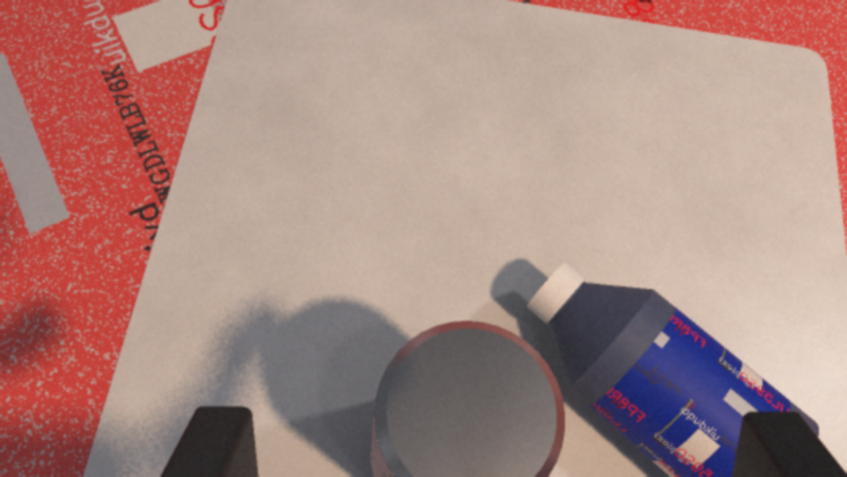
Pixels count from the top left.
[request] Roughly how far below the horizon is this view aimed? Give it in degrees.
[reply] 67
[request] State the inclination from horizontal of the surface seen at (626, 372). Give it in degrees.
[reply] 37
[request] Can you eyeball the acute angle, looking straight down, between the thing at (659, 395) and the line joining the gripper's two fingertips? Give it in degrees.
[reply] 42
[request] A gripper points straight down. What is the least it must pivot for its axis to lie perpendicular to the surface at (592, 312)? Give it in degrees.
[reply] 37
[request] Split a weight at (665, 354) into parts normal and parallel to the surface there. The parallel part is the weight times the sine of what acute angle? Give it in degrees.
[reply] 5
